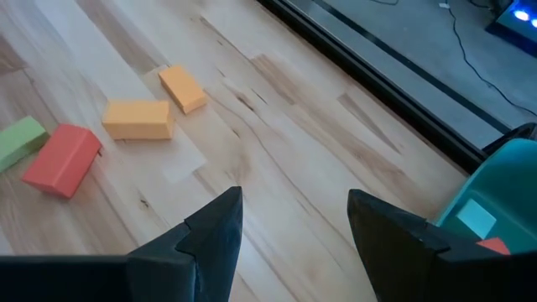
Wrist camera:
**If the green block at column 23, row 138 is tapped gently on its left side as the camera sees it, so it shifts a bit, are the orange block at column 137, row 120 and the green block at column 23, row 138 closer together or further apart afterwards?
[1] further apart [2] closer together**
[2] closer together

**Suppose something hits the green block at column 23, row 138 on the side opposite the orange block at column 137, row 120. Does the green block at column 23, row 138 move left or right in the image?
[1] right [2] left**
[1] right

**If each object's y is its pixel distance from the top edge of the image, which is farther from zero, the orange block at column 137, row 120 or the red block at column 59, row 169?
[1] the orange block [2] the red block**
[2] the red block

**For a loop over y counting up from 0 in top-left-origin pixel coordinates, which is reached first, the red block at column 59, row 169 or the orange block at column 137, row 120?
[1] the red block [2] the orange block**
[2] the orange block

